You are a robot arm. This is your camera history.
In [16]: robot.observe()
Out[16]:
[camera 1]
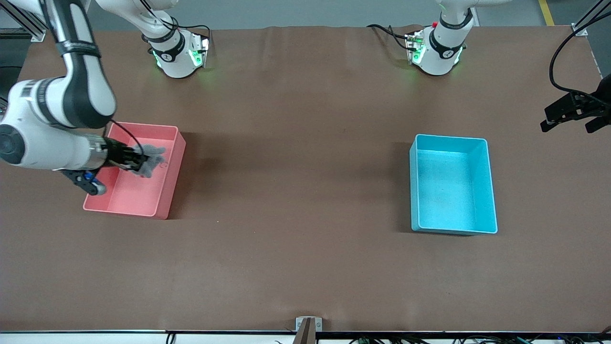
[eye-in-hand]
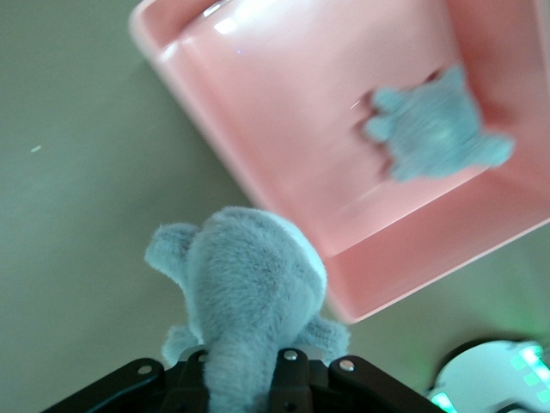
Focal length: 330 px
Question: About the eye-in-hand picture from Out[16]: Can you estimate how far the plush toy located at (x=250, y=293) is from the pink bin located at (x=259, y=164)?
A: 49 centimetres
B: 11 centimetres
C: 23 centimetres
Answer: C

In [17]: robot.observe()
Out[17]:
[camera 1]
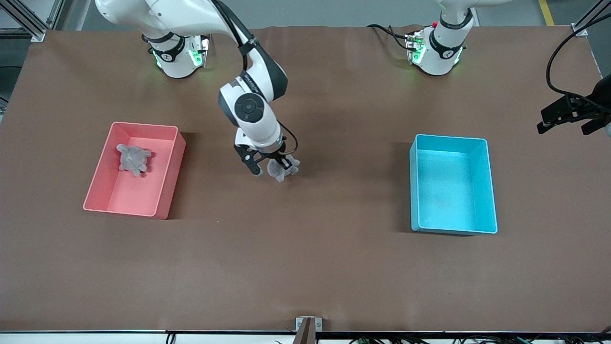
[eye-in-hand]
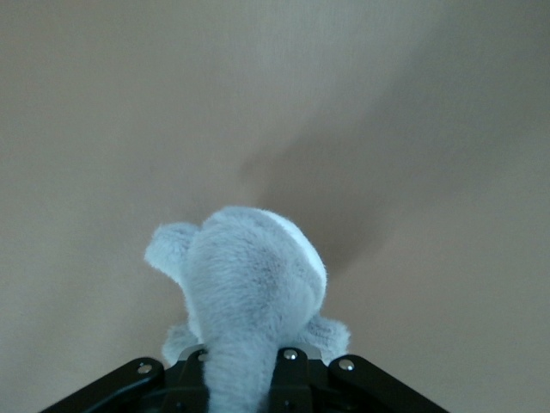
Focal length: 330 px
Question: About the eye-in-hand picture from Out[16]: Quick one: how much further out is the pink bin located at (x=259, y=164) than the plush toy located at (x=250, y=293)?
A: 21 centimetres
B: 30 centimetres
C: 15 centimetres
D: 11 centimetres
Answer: A

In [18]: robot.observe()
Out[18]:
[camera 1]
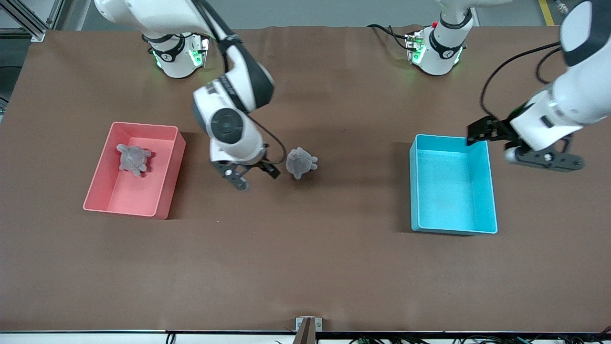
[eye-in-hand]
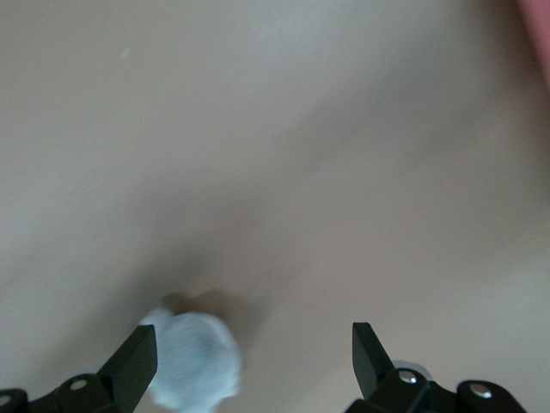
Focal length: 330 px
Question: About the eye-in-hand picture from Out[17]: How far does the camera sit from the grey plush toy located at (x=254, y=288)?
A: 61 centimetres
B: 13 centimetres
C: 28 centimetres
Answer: B

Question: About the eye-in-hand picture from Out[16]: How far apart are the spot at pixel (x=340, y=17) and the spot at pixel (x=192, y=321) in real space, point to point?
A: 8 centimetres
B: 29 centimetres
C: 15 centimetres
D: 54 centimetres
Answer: B

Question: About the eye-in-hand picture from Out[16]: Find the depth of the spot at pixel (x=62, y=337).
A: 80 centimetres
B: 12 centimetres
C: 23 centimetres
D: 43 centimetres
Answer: D

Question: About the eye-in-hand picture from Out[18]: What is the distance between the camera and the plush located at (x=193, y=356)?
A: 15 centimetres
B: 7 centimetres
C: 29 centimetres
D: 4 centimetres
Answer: C

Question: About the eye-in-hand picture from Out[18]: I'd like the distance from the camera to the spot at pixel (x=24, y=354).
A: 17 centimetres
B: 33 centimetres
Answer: B

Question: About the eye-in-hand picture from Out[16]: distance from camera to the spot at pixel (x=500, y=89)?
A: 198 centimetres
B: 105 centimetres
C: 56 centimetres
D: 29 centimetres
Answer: D

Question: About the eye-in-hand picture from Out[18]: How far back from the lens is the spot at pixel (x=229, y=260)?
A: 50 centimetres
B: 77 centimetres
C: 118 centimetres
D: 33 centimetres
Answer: D

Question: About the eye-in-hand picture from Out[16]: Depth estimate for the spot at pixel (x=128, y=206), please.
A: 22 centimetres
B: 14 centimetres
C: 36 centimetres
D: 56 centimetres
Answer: C

